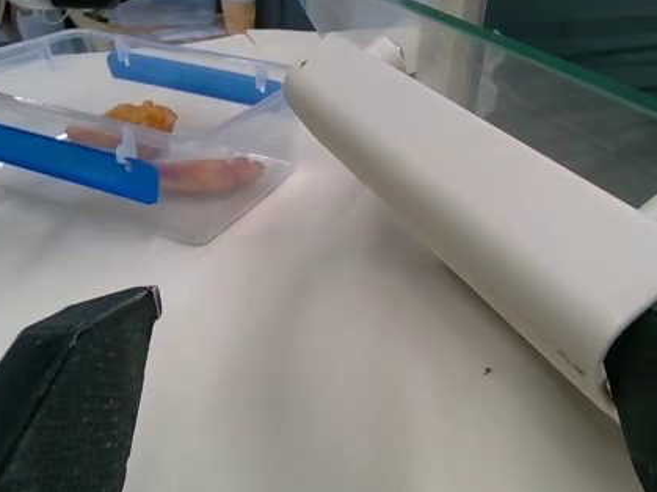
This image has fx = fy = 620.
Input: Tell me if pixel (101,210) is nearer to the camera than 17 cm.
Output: No.
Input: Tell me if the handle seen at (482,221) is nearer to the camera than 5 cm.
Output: No.
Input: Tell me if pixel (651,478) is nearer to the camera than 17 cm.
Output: Yes.
